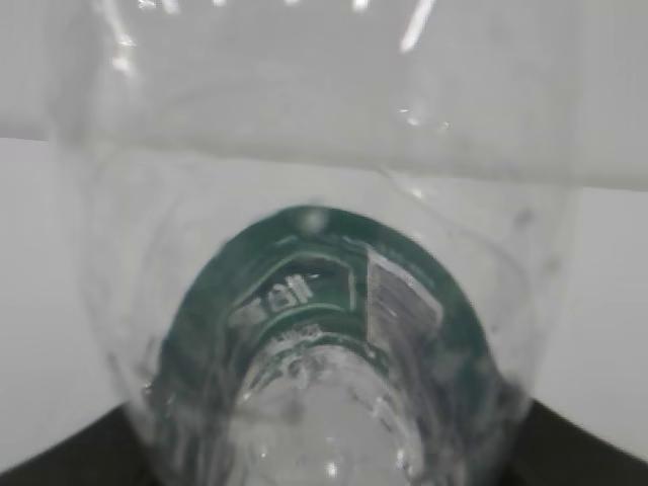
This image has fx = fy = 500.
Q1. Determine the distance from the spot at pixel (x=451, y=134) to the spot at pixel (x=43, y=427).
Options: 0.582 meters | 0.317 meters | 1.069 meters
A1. 0.317 meters

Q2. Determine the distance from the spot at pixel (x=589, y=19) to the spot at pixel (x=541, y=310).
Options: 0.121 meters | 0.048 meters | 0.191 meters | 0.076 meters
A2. 0.191 meters

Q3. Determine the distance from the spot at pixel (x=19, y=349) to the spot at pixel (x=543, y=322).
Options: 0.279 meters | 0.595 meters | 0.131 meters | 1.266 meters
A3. 0.279 meters

